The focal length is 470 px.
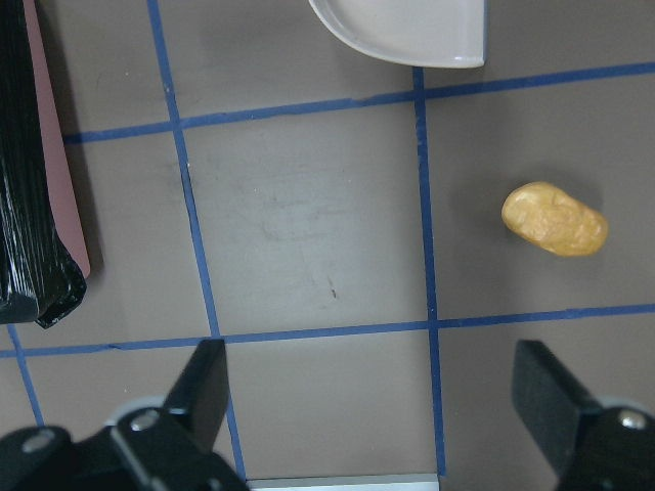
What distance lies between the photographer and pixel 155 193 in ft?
1.59

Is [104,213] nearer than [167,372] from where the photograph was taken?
Yes

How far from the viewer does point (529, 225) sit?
0.43 metres

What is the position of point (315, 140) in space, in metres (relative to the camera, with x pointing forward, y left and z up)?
(0.465, 0.016, 0.102)

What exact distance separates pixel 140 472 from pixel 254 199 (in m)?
0.41

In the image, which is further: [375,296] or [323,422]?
[323,422]

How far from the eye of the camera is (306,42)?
1.468ft

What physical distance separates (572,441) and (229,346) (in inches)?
17.43

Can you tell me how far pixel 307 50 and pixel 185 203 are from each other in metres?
0.19

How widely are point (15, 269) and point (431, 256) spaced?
39.1 cm

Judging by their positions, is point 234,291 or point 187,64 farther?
point 234,291

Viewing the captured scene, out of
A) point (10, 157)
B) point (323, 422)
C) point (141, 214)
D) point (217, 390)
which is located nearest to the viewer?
point (217, 390)

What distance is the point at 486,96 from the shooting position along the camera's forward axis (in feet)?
1.47

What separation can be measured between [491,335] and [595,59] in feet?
0.92

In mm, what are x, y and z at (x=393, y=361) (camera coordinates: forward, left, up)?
(506, -66, -126)

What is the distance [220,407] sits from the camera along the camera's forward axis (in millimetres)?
131

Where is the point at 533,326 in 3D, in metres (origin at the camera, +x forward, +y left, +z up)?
(0.486, -0.207, -0.085)

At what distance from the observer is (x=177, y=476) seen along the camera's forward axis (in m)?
0.08

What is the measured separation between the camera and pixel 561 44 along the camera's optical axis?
43.5 cm

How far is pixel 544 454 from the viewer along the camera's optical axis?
12.0cm

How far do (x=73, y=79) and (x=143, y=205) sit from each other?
139 mm

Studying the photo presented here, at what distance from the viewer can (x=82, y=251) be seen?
0.50 metres

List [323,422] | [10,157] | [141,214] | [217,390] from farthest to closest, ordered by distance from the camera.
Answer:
1. [323,422]
2. [141,214]
3. [10,157]
4. [217,390]
